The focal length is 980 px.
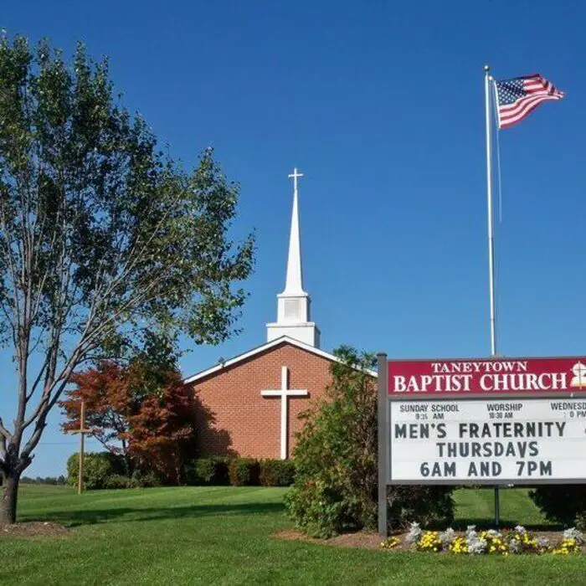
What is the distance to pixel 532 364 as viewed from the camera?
15.8 metres

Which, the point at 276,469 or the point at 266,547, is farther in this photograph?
the point at 276,469

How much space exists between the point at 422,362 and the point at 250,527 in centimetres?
460

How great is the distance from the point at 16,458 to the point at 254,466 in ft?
67.7

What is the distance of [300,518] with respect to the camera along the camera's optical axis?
660 inches

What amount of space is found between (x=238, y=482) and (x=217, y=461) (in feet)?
5.51

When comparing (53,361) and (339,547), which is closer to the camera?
(339,547)

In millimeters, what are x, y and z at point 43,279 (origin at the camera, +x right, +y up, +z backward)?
(-5120, 284, -20141)

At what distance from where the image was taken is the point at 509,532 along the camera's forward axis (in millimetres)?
14711

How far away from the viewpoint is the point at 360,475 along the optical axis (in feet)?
53.8

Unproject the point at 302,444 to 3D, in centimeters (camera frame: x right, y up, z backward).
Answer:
(17, -264, -1705)

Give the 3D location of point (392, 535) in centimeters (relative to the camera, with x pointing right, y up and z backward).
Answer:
(158, -386, -1559)

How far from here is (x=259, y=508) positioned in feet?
76.5

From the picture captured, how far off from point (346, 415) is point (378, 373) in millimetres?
1011

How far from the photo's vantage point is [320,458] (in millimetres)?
16609

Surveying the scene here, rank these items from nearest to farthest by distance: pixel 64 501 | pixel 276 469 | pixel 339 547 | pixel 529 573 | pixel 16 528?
pixel 529 573 → pixel 339 547 → pixel 16 528 → pixel 64 501 → pixel 276 469

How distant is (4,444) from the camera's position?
1983cm

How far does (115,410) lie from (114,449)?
1584 millimetres

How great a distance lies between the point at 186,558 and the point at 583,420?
655cm

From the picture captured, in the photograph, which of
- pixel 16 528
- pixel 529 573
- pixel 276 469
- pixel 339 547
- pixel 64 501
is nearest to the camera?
pixel 529 573

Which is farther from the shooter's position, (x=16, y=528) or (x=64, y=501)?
(x=64, y=501)

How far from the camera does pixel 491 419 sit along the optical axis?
15.7 meters

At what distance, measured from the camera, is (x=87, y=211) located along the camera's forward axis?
20.6 metres
